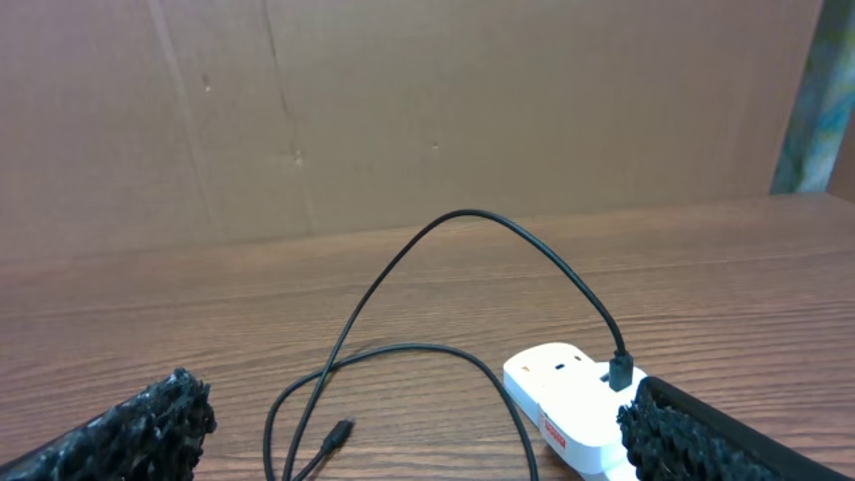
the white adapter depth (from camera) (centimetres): 29
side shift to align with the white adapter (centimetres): 9 right
